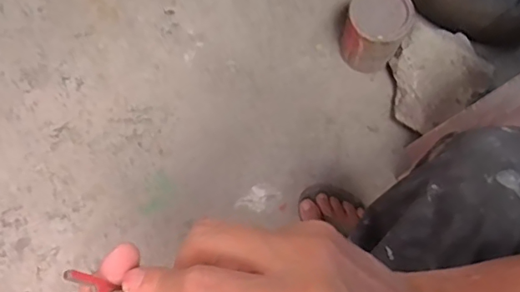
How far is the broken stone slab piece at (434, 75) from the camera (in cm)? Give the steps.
Edges: (464, 35), (407, 127)
Physical span ≈ 18.3 cm
Span in the image = sqrt((464 - 407)^2 + (127 - 35)^2) = 108 px
Focal length ≈ 500 px
Distance = focal length * physical span / span in the image = 500 * 18.3 / 108 = 84.7 cm
